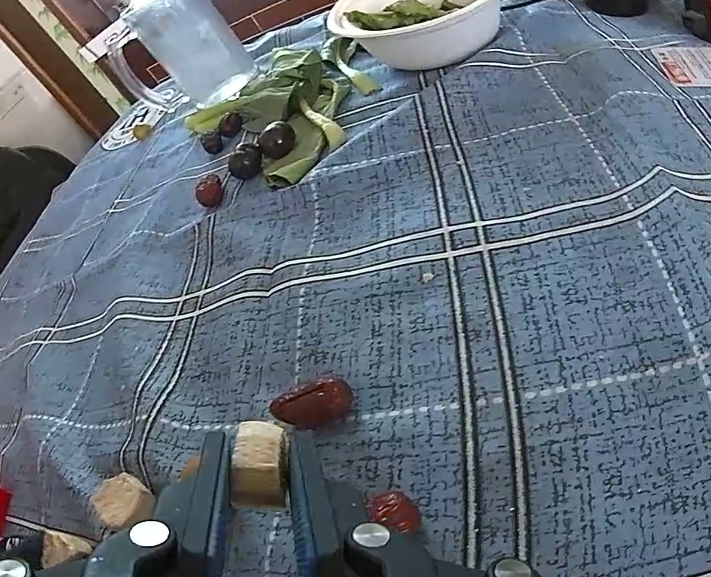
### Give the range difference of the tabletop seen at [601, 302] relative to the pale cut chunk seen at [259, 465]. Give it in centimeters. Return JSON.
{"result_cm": 5.1}

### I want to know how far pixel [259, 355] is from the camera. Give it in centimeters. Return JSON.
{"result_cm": 20.3}

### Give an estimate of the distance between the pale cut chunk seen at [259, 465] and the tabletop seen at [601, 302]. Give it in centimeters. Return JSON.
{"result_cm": 13.2}

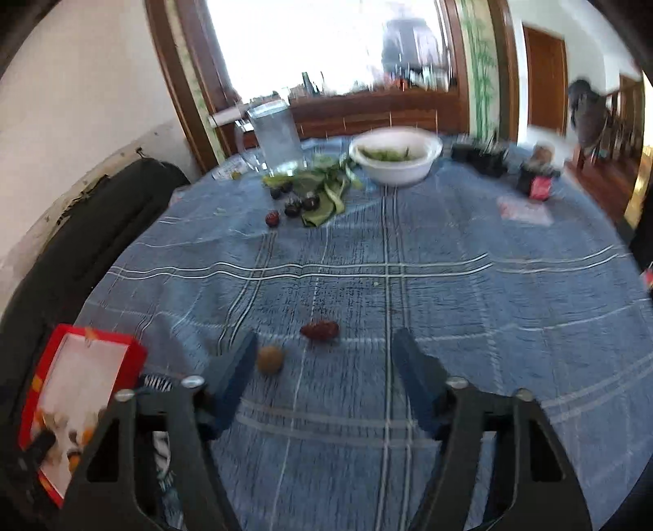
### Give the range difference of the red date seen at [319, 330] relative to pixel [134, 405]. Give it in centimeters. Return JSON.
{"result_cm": 14.8}

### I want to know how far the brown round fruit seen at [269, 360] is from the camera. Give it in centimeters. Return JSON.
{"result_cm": 18.6}

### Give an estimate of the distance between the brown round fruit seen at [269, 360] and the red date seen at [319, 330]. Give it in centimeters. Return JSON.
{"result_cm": 4.8}

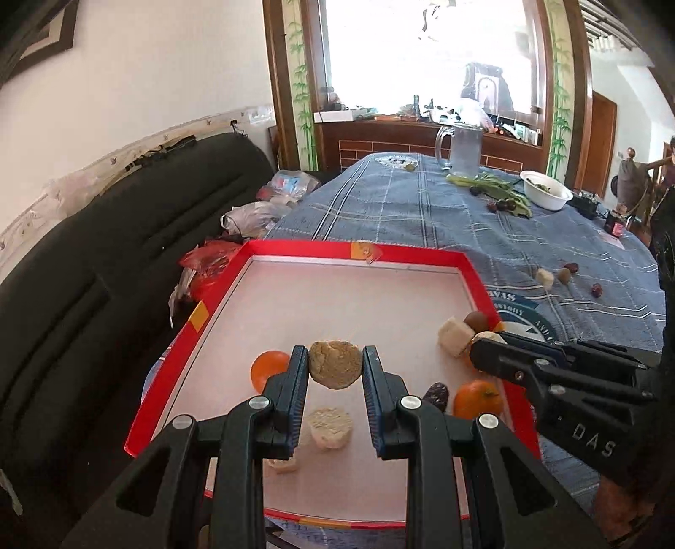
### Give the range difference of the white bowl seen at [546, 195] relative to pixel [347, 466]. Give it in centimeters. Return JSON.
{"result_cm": 27.8}

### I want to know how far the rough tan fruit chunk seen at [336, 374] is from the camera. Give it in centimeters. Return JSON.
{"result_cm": 11.1}

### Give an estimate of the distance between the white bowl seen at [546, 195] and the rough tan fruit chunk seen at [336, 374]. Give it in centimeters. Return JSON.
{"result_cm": 60.6}

